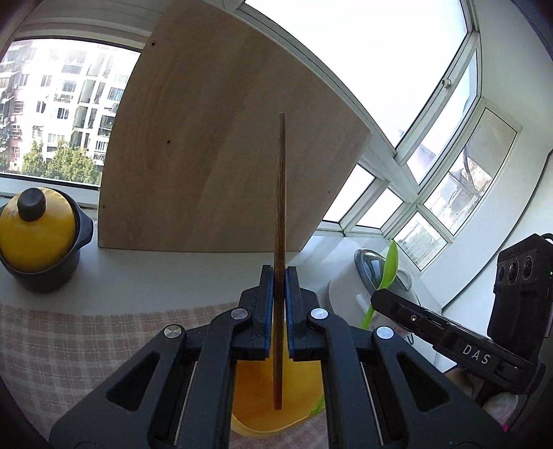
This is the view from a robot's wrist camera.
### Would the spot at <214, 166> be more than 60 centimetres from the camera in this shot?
No

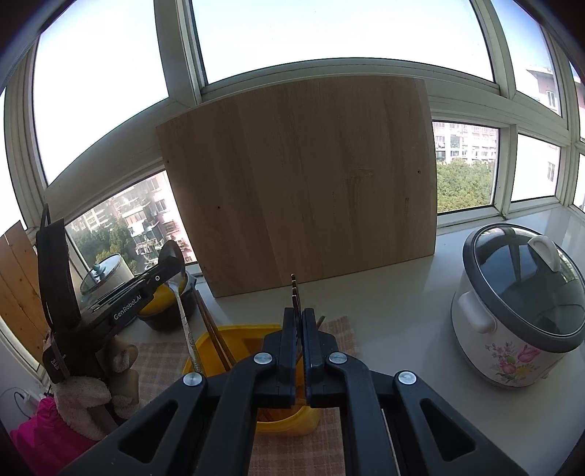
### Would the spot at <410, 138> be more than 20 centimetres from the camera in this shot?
Yes

